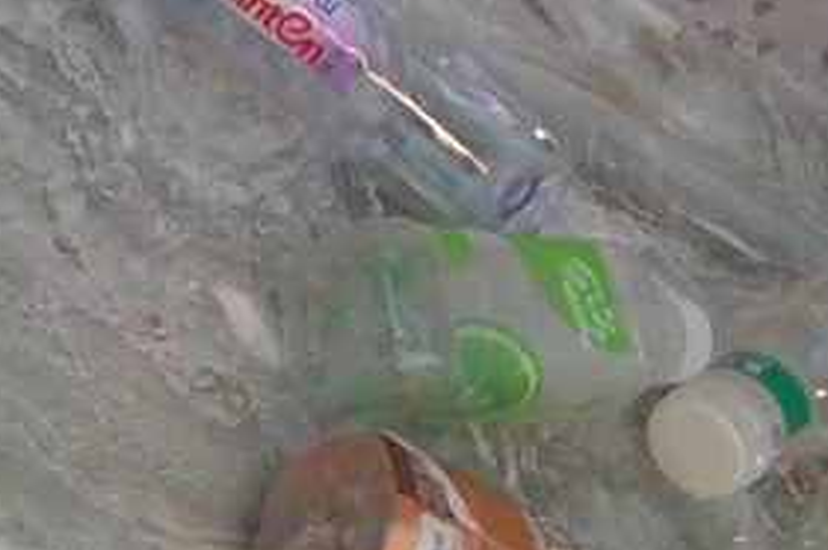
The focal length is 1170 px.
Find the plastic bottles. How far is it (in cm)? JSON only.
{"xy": [498, 326], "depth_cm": 34.0}
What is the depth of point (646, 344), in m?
0.38
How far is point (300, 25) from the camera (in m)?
0.36
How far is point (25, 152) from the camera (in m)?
0.35
